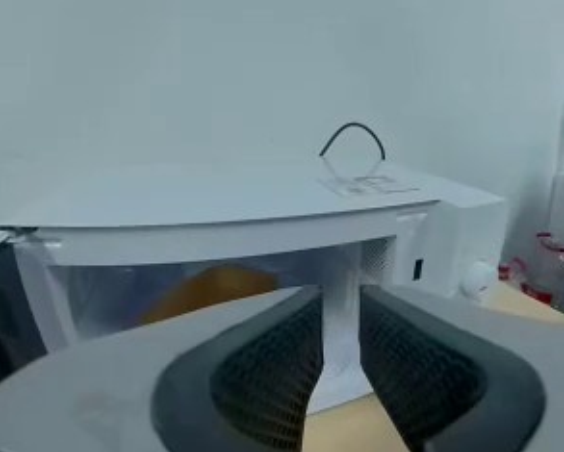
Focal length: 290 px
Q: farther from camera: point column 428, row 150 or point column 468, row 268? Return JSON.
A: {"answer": "point column 428, row 150"}
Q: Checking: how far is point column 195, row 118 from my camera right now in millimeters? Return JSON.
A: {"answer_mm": 655}
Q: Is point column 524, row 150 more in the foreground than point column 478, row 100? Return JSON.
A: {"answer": false}
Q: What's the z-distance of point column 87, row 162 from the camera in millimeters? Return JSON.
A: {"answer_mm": 629}
